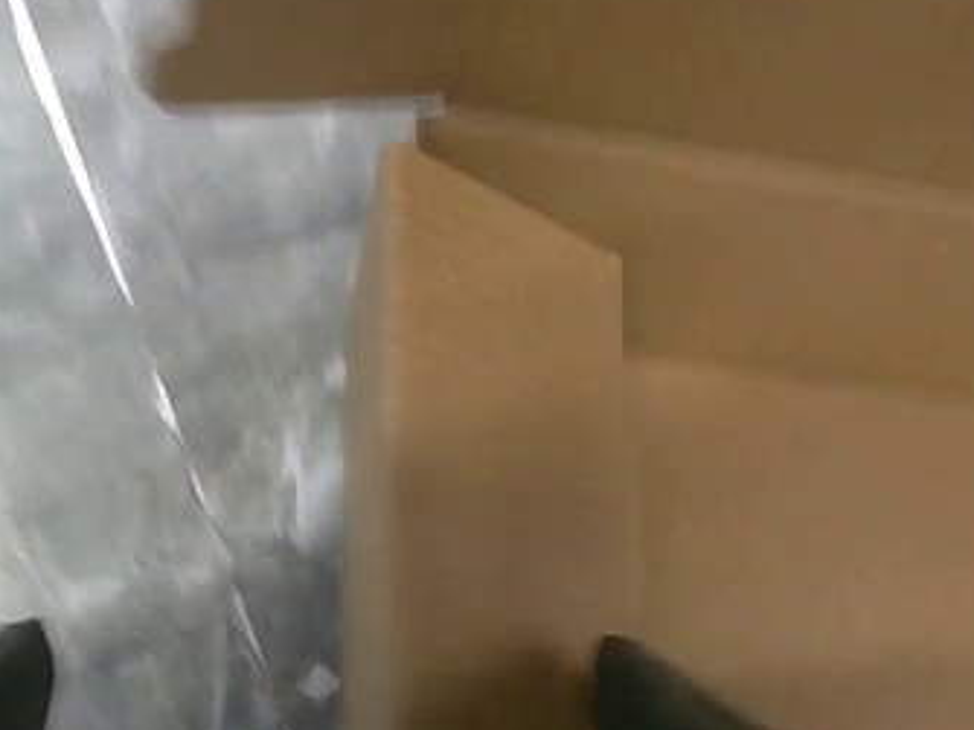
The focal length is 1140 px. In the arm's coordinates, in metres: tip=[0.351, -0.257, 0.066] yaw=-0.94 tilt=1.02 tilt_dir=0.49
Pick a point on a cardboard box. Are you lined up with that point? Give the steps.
Cardboard box: at (827, 333)
Where the gripper would land if it went straight down: (260, 656)
Gap right in the picture ≈ 0.101 m
Gap up in the picture ≈ 0.060 m
Picture right, in the arm's axes = (cos(yaw), sin(yaw)) = (cos(-0.94), sin(-0.94)) = (0.590, -0.808)
Picture up, in the arm's axes = (-sin(yaw), cos(yaw)) = (0.808, 0.590)
Move = gap right × picture right + gap up × picture up = 0.101 × (0.590, -0.808) + 0.060 × (0.808, 0.590) = (0.108, -0.046) m
New position = tip + move = (0.351, -0.257) + (0.108, -0.046) = (0.459, -0.303) m
Distance to move = √(0.108² + (-0.046)²) = 0.117 m
Lined up (within 0.02 m)? 0.117 ≥ 0.02, so no
